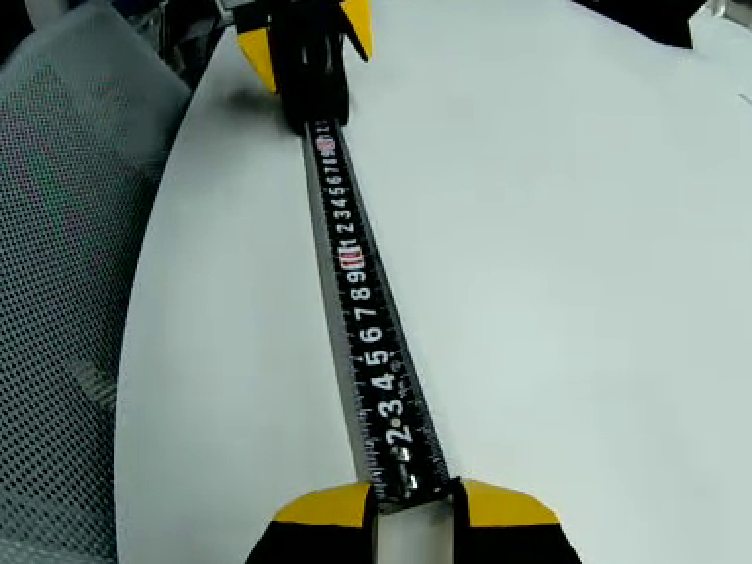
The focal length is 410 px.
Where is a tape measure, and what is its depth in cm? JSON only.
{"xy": [386, 412], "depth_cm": 13.4}
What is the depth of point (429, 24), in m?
0.406
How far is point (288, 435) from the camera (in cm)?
13.7
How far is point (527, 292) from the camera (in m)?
0.174
